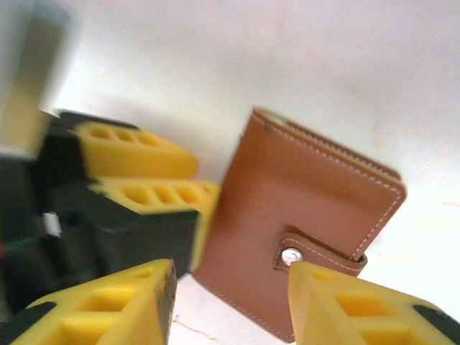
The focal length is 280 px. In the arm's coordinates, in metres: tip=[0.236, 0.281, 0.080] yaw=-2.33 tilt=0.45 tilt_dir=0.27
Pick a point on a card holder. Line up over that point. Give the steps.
Card holder: pixel (302, 194)
Spot straight below the gripper: (271, 218)
Error right in the picture ≈ 0.014 m
Error up in the picture ≈ 0.014 m
Picture right, in the arm's axes = (cos(yaw), sin(yaw)) = (cos(-2.33), sin(-2.33)) = (-0.688, -0.725)
Picture up, in the arm's axes = (-sin(yaw), cos(yaw)) = (0.725, -0.688)
Move = error right · picture right + error up · picture up = 0.014 · (-0.688, -0.725) + 0.014 · (0.725, -0.688) = (0.001, -0.020) m
Target = tip + move = (0.236, 0.281) + (0.001, -0.020) = (0.237, 0.261) m
Length of the move = √(0.001² + (-0.020)²) = 0.02002 m
Already lined up (within 0.02 m)? 0.02002 ≥ 0.02, so no
